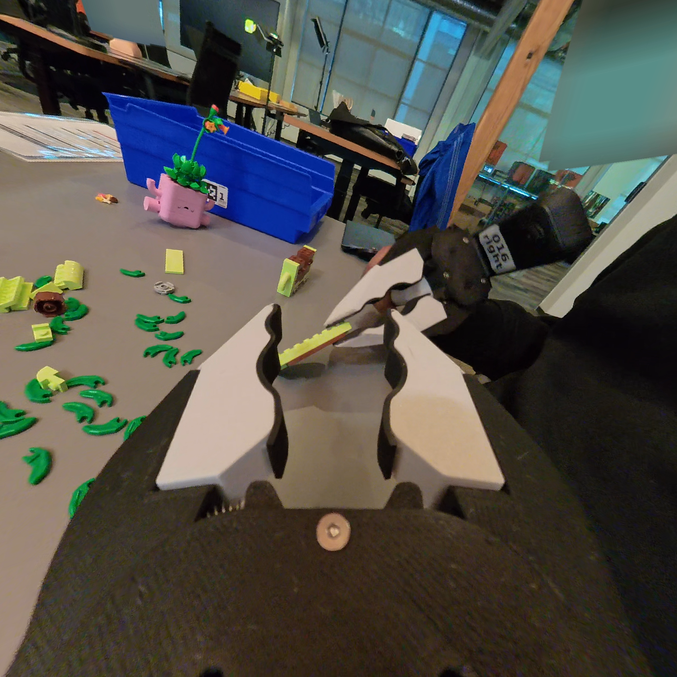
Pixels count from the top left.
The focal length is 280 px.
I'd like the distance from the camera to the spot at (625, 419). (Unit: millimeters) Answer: 178 mm
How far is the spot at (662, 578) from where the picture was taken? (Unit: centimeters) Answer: 12.8 cm
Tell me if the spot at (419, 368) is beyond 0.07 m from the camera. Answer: Yes
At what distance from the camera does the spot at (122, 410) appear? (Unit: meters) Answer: 0.170 m
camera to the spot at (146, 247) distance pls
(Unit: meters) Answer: 0.312 m
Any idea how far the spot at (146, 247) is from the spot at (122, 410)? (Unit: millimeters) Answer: 217 mm
